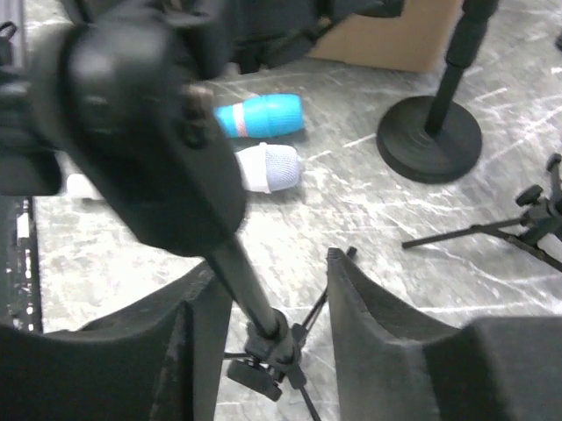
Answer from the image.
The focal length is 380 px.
If a curtain were drawn across the photo starting from the left edge, would the round-based stand located at 430,160 be hidden before the centre is?
[1] yes
[2] no
[2] no
Starting from the centre of the picture, which direction leads toward the round-based stand located at 430,160, right or left?
[1] left
[2] right
[2] right
Would turning the camera right reduce the error in centring the small black tripod stand located at 549,217?
[1] yes
[2] no
[1] yes
